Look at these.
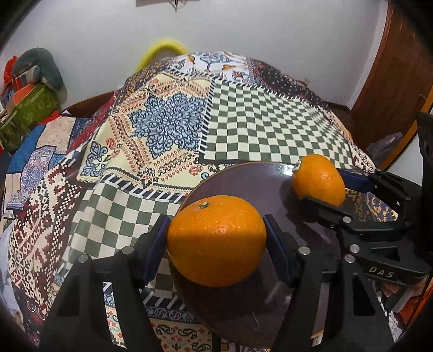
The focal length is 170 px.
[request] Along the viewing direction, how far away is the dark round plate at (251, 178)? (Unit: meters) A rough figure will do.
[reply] About 0.18 metres.
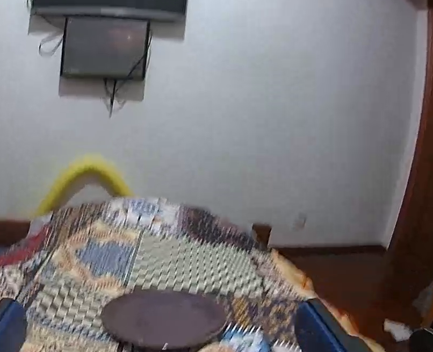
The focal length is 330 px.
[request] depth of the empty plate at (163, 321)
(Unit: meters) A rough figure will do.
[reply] Approximately 0.47 metres.
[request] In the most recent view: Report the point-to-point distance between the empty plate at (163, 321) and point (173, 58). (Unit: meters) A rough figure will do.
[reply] Estimated: 1.35 metres.
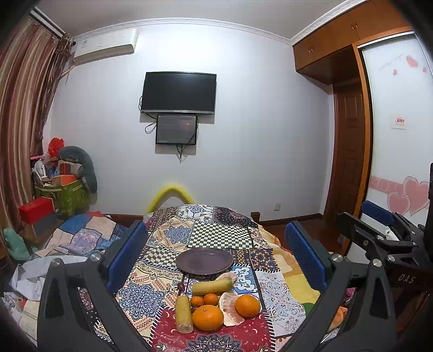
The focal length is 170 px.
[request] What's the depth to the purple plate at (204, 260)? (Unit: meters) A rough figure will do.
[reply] The camera is 0.52 metres from the purple plate at (204, 260).
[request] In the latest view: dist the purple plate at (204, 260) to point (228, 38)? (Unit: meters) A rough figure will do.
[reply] My estimate is 2.13 metres.
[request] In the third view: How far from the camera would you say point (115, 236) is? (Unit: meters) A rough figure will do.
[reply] Depth: 0.87 metres.
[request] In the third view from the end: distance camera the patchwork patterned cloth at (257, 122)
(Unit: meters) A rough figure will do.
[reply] Around 0.25 metres.
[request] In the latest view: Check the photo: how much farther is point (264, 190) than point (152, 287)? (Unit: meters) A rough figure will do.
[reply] Point (264, 190) is farther by 1.54 metres.
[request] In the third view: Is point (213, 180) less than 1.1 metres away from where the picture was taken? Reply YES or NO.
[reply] NO
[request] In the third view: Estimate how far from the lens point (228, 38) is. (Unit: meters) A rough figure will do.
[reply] That's 1.48 metres.
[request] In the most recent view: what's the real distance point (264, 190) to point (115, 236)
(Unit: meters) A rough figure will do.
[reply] Around 1.60 metres, point to point.
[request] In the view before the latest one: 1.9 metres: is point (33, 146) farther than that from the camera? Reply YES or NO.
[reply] NO
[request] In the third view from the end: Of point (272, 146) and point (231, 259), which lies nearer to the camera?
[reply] Pretty sure it's point (231, 259).
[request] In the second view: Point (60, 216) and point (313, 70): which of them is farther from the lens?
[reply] Point (313, 70) is the farther one.
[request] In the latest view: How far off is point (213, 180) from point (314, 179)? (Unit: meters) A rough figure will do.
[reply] Looks like 1.42 metres.
